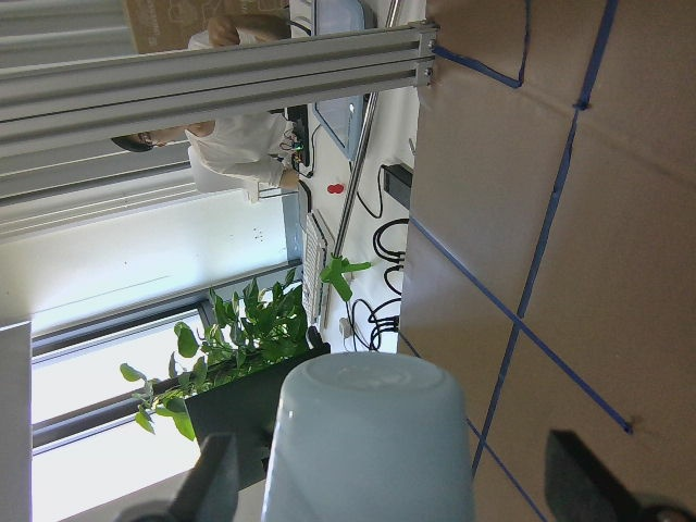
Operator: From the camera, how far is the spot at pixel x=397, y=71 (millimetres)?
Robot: Estimated at 560 millimetres.
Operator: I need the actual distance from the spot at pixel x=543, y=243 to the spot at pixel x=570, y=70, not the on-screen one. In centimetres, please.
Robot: It comes to 16.7 centimetres.
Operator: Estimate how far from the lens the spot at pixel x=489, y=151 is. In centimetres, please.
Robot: I'd say 54.0 centimetres.
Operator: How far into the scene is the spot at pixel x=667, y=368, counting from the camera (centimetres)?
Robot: The depth is 41.3 centimetres.
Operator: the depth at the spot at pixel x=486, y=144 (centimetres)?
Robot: The camera is 54.0 centimetres from the spot at pixel x=486, y=144.
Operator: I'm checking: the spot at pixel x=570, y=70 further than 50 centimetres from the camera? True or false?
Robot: false
